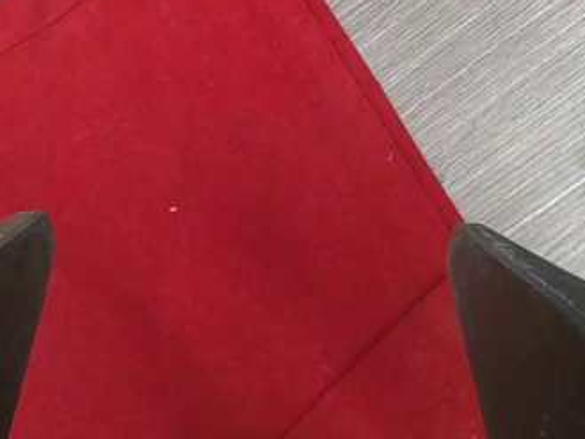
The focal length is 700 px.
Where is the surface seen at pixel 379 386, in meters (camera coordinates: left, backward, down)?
(-0.038, -0.317, 0.073)

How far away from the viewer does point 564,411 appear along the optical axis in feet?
0.324

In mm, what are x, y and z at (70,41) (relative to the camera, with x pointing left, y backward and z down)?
(109, -331, -87)

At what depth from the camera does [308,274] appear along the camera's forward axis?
0.320 meters

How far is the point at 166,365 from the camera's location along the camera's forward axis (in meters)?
0.331

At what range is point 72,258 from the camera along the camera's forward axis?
335 millimetres

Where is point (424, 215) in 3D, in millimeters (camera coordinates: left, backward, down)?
(-58, -312, -2)

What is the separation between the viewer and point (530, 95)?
0.304 metres

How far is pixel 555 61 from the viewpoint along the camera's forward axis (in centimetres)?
30.2

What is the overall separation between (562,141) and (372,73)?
0.087 meters

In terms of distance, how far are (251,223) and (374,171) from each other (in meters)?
0.061

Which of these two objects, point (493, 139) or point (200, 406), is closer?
point (493, 139)

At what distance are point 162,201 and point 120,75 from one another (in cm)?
6.5

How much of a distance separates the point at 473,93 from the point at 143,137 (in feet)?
0.504

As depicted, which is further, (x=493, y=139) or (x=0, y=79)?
(x=0, y=79)

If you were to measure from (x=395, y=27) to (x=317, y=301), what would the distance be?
0.422 ft

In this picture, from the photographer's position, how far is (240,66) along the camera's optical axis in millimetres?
320

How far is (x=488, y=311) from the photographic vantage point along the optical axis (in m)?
0.129

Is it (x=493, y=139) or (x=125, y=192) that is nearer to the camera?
(x=493, y=139)

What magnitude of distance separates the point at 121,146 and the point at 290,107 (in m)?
0.084

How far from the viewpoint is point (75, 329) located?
337mm
